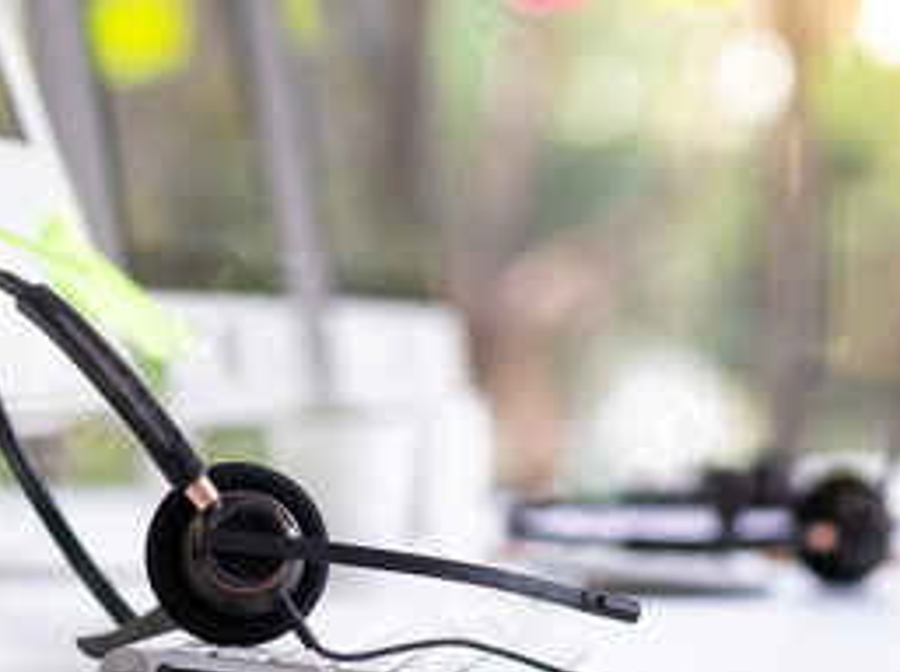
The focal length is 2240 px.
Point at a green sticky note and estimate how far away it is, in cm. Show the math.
Position in the image: (110, 295)
Edges: (43, 236), (176, 351)
Apparent size = sqrt((176 - 43)**2 + (351 - 236)**2) = 176 px
True size ~ 7.0 cm
Depth = focal length * true size / apparent size = 2240 * 7.0 / 176 = 89.1 cm
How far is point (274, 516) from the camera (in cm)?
70.7
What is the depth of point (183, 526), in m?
0.706
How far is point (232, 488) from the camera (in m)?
0.706
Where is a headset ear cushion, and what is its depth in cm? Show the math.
Position in the image: (183, 544)
Edges: (169, 617), (295, 484)
Apparent size = sqrt((295 - 169)**2 + (617 - 484)**2) = 183 px
True size ~ 5.8 cm
Depth = focal length * true size / apparent size = 2240 * 5.8 / 183 = 71.0 cm
